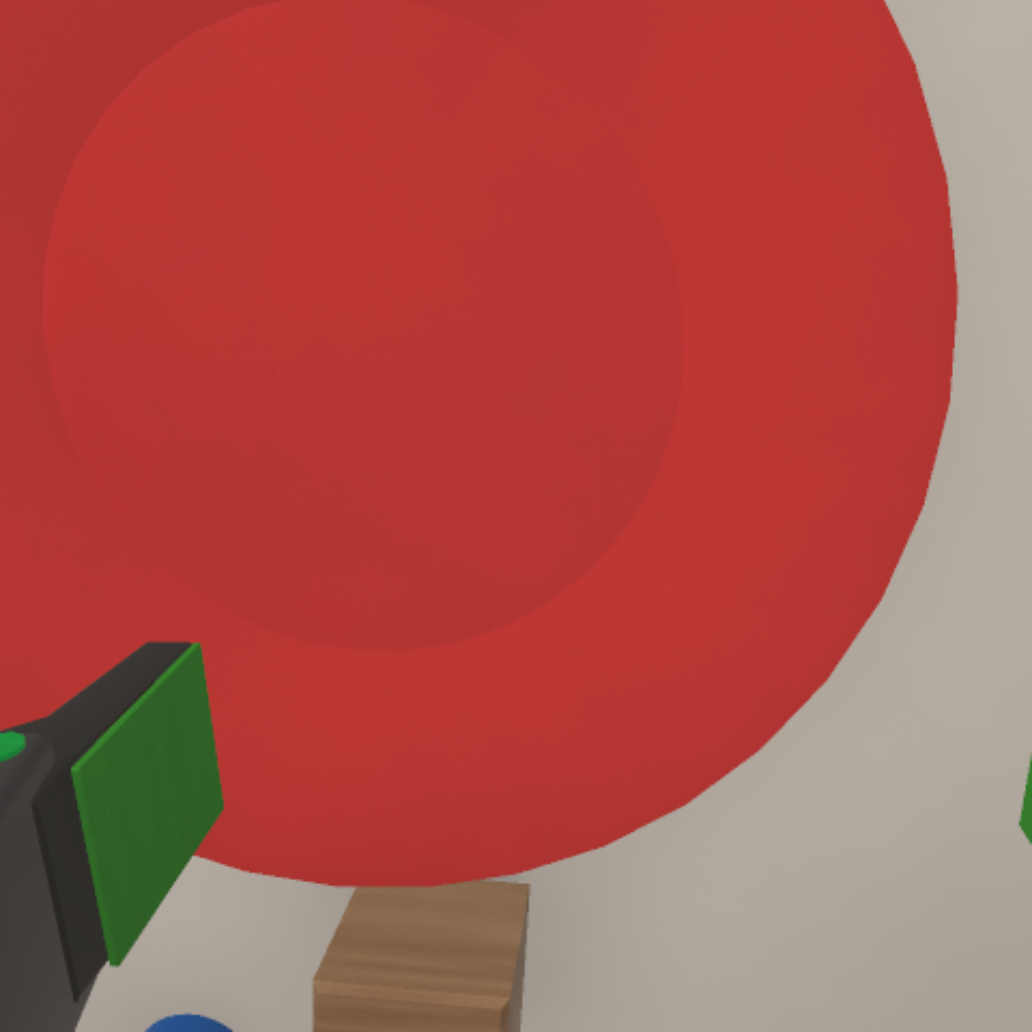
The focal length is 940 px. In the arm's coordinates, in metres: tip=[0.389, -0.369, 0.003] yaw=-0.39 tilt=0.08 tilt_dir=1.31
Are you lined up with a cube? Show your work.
Cube: at (426, 959)
Where the gripper would land: (625, 567)
Error right in the picture ≈ -0.037 m
Error up in the picture ≈ -0.073 m
Picture right, in the arm's axes = (cos(yaw), sin(yaw)) = (cos(-0.39), sin(-0.39)) = (0.925, -0.380)
Picture up, in the arm's axes = (-sin(yaw), cos(yaw)) = (0.380, 0.925)
Move = error right * picture right + error up * picture up = -0.037 * (0.925, -0.380) + (-0.073) * (0.380, 0.925) = (-0.062, -0.053) m
Target = tip + move = (0.389, -0.369) + (-0.062, -0.053) = (0.327, -0.422) m
Length of the move = sqrt((-0.062)^2 + (-0.053)^2) = 0.082 m
Lined up (within 0.02 m)? 0.082 >= 0.02, so no
